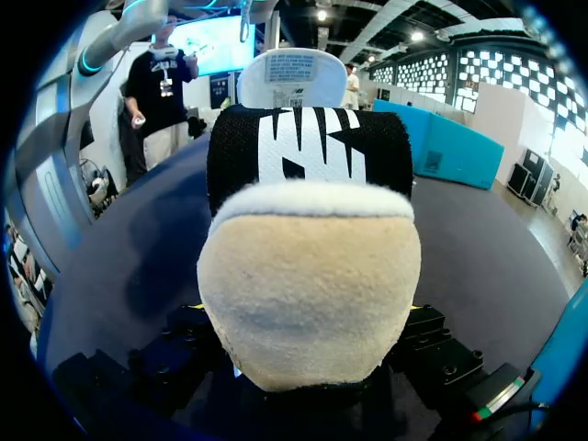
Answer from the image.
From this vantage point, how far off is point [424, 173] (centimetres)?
Looks like 35.1 cm.
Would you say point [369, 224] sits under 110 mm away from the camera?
yes
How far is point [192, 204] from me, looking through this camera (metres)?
About 0.242 m.
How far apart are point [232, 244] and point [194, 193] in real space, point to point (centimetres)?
~27.8 cm
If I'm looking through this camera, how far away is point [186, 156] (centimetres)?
It's about 42.0 cm away.
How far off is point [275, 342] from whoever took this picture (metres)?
That's 0.046 m.
